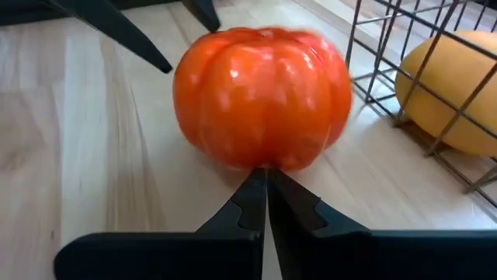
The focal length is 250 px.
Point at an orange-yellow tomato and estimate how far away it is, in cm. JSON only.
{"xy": [262, 90], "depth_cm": 9.2}
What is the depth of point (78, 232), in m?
0.111
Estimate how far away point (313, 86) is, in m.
0.094
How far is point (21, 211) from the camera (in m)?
0.117
